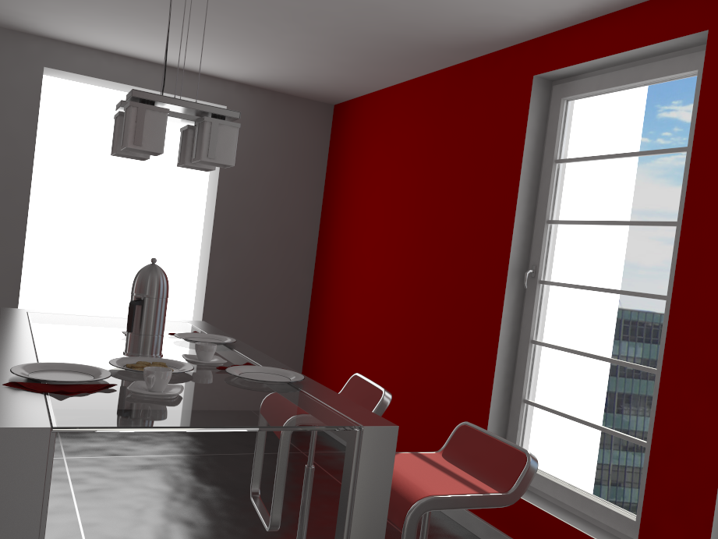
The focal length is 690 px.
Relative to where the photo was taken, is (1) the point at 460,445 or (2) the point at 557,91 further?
(2) the point at 557,91

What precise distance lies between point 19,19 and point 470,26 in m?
2.89

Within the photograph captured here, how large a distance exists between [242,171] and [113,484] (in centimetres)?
266

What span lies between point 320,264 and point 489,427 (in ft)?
8.14

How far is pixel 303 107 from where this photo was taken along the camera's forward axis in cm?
568

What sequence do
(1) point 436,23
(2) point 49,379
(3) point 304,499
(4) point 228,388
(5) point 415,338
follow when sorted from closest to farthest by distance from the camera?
(2) point 49,379
(4) point 228,388
(3) point 304,499
(1) point 436,23
(5) point 415,338

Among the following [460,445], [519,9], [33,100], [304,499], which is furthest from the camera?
[33,100]

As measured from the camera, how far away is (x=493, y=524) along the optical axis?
3496 millimetres

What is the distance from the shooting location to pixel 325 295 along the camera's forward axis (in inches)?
219

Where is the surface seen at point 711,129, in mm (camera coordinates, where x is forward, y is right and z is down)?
(2637, 1339, -530)

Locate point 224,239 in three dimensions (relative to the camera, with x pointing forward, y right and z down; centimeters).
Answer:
(546, -106, -24)

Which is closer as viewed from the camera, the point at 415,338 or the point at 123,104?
the point at 123,104

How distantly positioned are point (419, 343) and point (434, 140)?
50.2 inches

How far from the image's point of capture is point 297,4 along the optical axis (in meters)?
3.54

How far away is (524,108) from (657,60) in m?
0.73

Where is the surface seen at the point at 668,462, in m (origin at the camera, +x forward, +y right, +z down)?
(2.64, 1.19, 0.74)

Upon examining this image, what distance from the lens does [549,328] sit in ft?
11.4

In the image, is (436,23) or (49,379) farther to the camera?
(436,23)

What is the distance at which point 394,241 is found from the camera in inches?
184

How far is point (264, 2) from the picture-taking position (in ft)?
11.7

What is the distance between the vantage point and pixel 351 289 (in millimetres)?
5177

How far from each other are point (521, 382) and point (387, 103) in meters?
2.35

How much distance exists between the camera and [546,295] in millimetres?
3505
